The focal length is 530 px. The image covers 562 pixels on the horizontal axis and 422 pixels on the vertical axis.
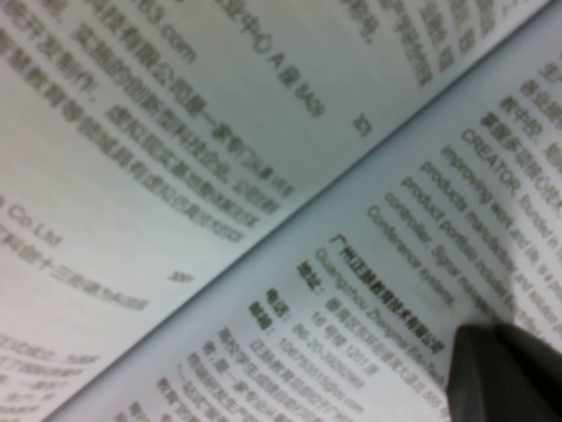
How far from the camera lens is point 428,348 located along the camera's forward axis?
119 mm

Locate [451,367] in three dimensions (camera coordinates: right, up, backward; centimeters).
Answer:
(3.8, -3.2, -11.8)

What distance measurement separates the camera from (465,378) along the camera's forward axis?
0.106 meters

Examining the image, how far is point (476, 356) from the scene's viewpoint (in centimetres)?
10.0

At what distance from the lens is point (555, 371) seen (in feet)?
0.308

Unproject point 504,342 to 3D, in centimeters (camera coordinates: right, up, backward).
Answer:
(4.4, -2.4, -10.5)

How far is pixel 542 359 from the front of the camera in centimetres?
9.8

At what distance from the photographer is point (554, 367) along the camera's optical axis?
9.5 cm

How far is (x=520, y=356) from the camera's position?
3.93 inches

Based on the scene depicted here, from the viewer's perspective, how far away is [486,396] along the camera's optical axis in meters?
0.088

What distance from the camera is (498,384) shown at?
0.090 m
